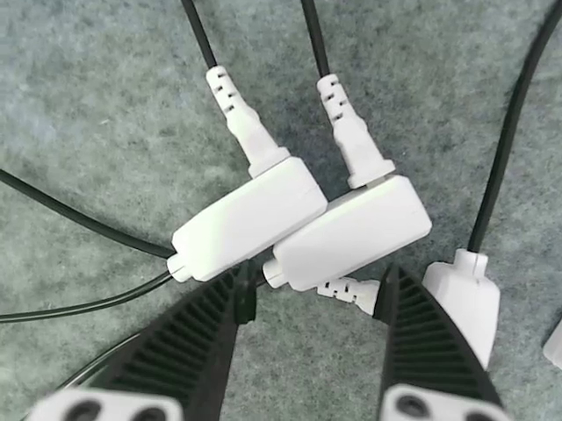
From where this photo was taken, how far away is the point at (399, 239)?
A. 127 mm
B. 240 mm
A
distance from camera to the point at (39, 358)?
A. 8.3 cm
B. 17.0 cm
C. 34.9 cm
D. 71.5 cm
B
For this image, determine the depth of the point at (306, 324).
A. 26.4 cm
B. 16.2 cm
B
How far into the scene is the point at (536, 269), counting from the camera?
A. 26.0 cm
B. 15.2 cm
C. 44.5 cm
B
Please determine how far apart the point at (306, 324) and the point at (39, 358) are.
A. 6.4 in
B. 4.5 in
B
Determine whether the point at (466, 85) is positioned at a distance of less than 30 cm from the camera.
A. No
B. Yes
B
